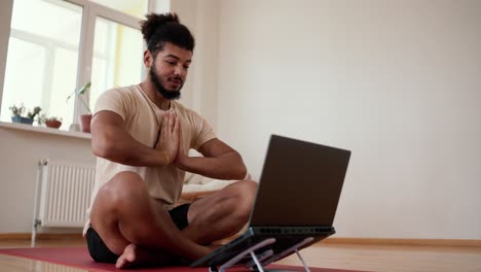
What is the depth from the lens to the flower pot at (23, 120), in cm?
370.5
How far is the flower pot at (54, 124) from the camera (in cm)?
388.1
